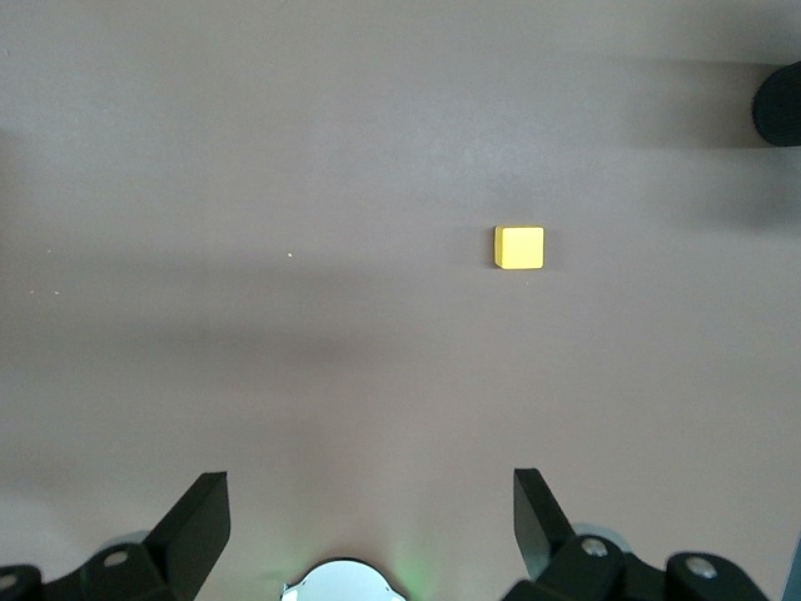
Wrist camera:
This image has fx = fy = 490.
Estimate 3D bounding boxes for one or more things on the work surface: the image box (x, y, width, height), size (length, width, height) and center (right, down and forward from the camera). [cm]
yellow cube: [494, 225, 50, 44]; [5.5, 4.9, 4.5]; [14.7, -6.9, 60.9] cm

